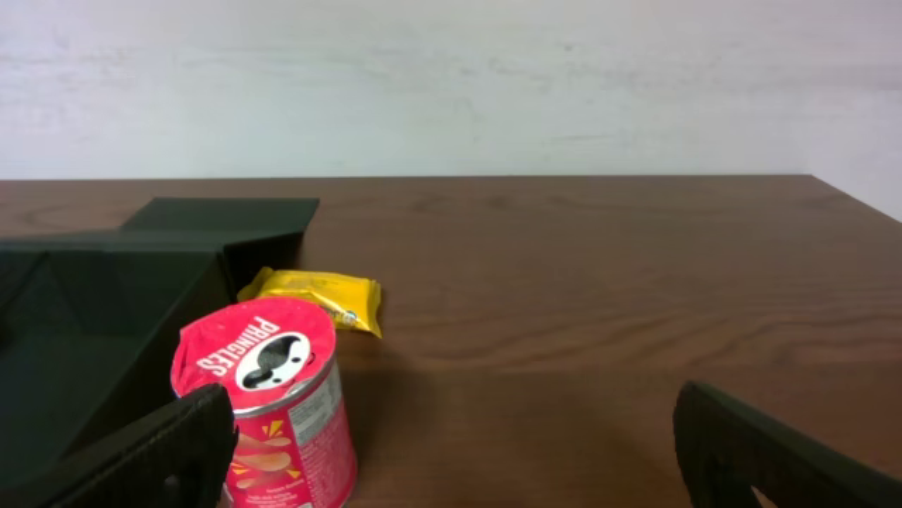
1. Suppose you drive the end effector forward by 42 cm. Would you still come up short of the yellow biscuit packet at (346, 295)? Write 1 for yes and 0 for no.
0
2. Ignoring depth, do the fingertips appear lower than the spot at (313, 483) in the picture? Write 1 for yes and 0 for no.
0
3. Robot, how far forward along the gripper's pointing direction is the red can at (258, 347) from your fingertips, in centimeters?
9.3 cm
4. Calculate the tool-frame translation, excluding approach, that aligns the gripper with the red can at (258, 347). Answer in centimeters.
left 8.4 cm / down 5.1 cm
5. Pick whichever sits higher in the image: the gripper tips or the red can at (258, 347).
the red can at (258, 347)
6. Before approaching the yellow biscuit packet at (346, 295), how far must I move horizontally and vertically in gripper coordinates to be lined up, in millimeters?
left 79 mm / down 105 mm
